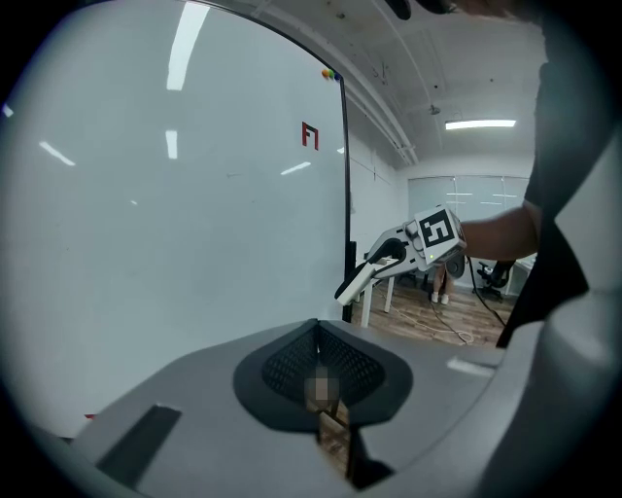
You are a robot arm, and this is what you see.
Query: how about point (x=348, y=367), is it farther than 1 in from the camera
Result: yes
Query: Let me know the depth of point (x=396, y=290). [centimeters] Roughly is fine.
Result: 250
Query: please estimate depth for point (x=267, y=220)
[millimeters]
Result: 235
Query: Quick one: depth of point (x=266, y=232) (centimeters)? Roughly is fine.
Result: 24
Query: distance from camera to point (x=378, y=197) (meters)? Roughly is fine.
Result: 2.49
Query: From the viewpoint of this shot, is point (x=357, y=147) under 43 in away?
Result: no
